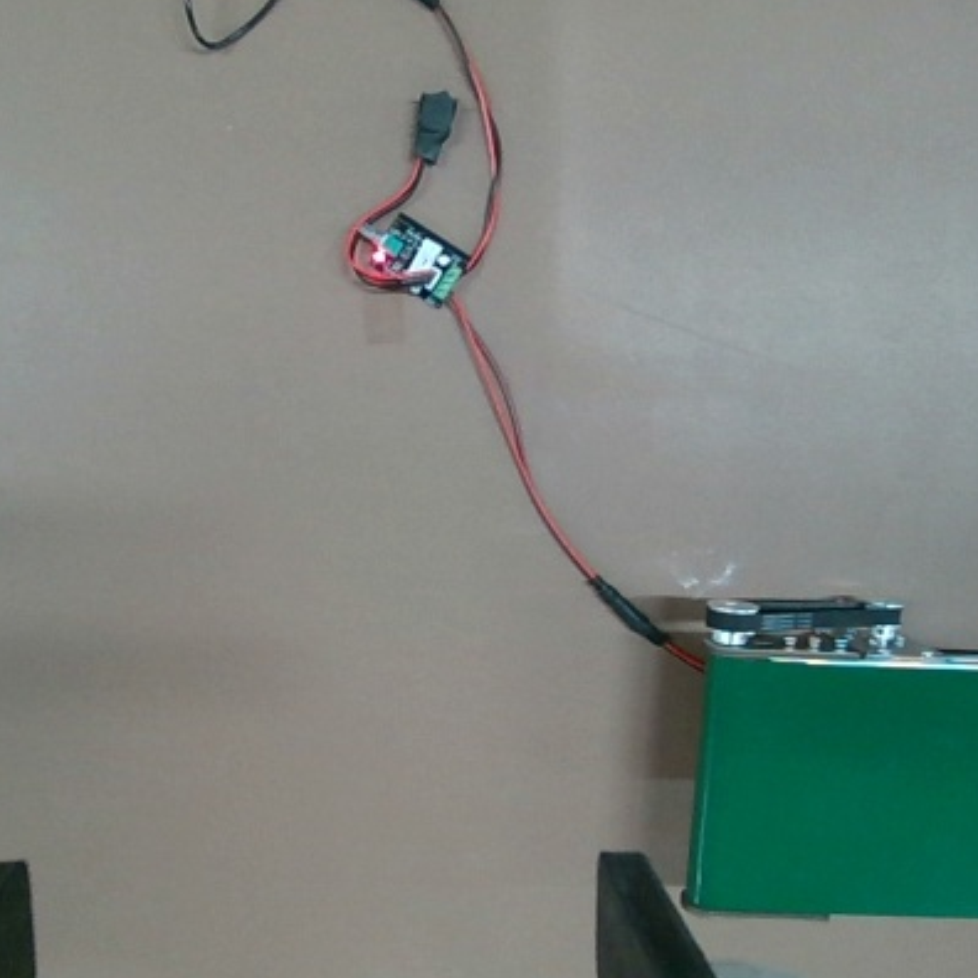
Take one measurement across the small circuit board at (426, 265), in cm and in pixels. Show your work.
Physical size ≈ 5.0 cm
Edge pixels: (382, 237), (455, 283)
Size in the image = √((455 − 382)² + (283 − 237)²) = 86 px
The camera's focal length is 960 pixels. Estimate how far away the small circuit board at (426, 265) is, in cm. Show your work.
Distance = focal length × physical size / size in the image = 960 × 5.0 / 86 = 55.8 cm
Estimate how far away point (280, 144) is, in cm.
55.3
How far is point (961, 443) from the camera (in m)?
0.58
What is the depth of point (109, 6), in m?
0.54
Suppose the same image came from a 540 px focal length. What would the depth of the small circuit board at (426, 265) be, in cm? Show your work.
Distance = focal length × physical size / size in the image = 540 × 5.0 / 86 = 31.4 cm
